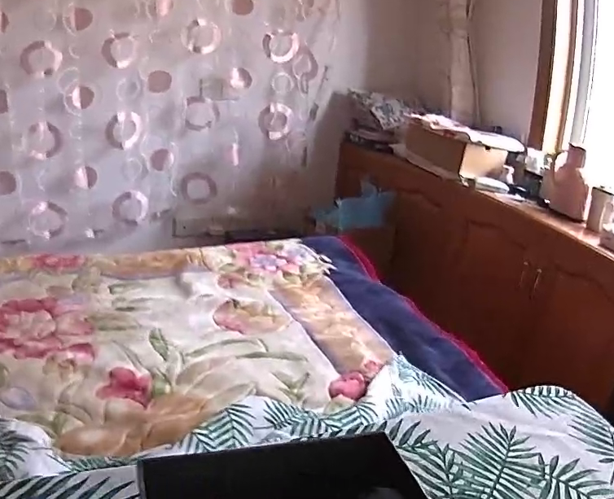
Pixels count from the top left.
### What's the z-distance of pixel (x=168, y=39) from the camera?
A: 1.14 meters
B: 1.78 meters
B

### Let me know the depth of pixel (x=471, y=459).
A: 0.32 meters
B: 0.20 meters
C: 0.13 meters
A

### Pixel (x=457, y=287) — depth?
A: 1.71 meters
B: 2.76 meters
C: 4.43 meters
A

### Please report the distance between the lens and pixel (x=415, y=207).
A: 1.89 meters
B: 3.05 meters
A

